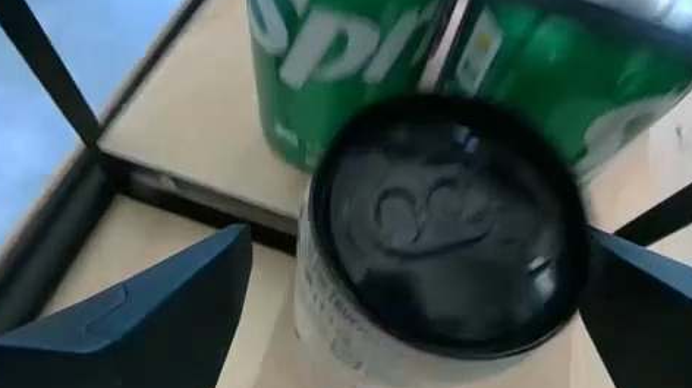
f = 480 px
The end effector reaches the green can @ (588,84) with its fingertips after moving 0.044 meters right, 0.034 meters up and 0.016 meters forward.
